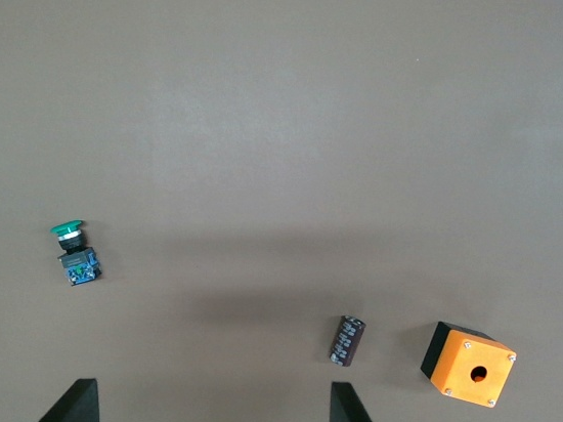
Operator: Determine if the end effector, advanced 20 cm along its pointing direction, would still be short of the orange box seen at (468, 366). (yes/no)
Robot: yes
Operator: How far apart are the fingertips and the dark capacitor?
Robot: The gap is 38.7 cm.
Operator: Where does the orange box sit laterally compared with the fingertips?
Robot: From here, 29.3 cm right.
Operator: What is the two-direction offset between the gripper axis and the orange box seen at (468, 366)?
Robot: Move 29.3 cm right and 12.5 cm down.
